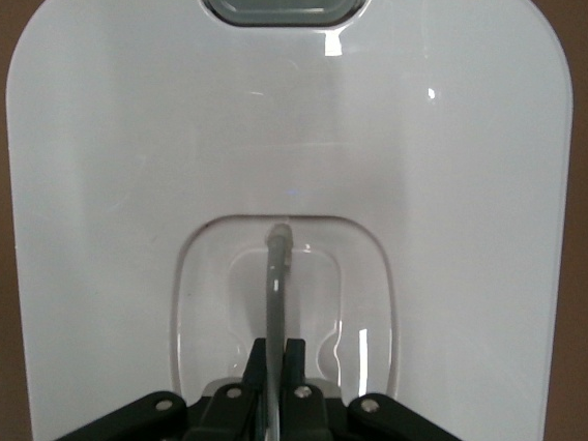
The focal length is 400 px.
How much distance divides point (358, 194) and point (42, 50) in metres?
0.138

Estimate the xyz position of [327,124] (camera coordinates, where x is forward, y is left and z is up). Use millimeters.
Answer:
(161, -14, 38)

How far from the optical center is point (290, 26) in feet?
0.511

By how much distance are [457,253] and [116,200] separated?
0.474ft

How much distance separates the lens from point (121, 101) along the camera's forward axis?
6.42 inches

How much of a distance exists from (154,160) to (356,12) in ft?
0.327

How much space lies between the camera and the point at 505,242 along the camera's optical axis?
0.165 metres

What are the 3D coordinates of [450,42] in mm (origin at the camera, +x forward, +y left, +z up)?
(155, -61, 70)

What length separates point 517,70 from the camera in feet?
0.512

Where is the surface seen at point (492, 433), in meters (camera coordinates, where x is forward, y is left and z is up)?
(0.178, -0.091, -0.097)

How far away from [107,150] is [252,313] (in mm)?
91

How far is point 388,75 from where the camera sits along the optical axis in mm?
158

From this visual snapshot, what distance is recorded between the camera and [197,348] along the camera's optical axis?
0.582 feet

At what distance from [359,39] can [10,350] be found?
1.471 feet

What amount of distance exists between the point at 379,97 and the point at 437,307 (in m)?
0.091

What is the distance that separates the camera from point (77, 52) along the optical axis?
0.160 m

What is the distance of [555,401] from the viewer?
381 mm

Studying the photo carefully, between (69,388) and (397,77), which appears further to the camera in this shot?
(69,388)

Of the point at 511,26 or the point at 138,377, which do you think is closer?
the point at 511,26

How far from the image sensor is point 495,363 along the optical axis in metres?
0.172

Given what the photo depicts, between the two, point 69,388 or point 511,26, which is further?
point 69,388
